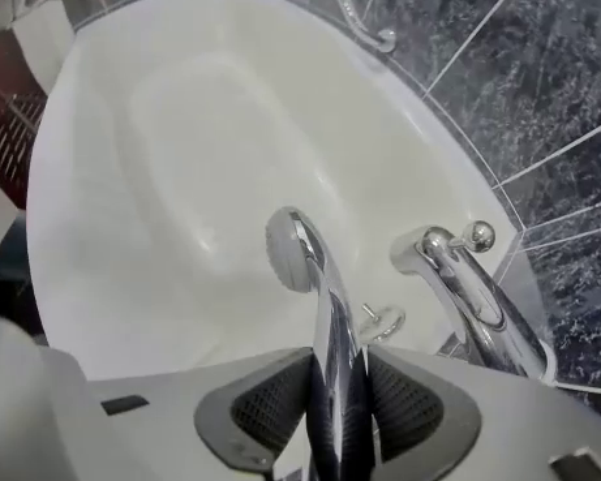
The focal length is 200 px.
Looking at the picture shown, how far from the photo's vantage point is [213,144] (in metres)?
0.387

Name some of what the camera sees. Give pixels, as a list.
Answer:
- handle (340, 389)

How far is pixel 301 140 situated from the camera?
362 mm

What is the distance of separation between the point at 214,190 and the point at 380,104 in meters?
0.375

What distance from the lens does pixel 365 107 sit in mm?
314

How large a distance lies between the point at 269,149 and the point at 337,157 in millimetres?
143

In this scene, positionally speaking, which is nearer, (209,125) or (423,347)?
(423,347)

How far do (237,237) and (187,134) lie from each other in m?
0.247

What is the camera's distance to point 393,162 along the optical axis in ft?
0.968

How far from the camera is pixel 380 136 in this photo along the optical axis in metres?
0.302

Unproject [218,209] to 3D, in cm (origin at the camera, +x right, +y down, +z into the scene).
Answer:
(-17.7, -6.6, 41.9)

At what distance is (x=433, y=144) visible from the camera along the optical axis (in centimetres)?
28.9

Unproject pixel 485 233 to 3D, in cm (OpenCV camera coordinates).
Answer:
(10.1, -0.4, 7.9)

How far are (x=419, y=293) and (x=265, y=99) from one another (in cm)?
46.1

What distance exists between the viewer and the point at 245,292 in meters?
0.411

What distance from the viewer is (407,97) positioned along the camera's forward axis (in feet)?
1.018

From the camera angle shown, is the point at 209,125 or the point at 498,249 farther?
the point at 209,125

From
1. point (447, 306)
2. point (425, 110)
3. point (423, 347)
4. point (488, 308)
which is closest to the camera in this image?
point (488, 308)
